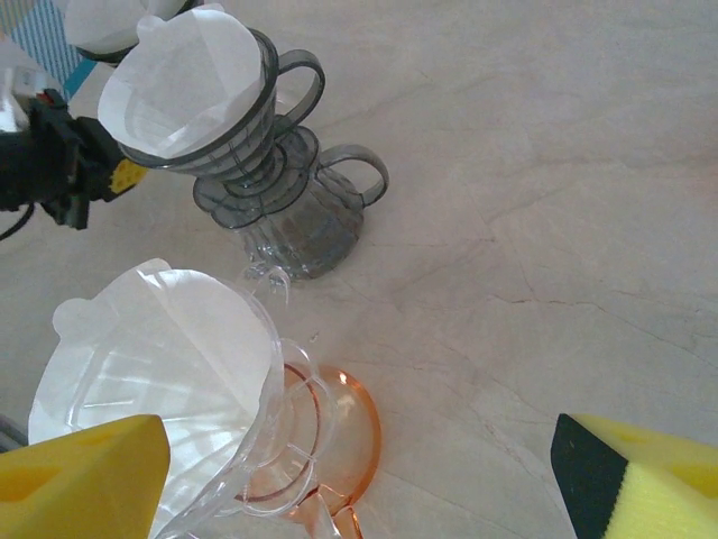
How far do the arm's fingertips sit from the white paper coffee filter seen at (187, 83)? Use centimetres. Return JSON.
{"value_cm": 22.4}

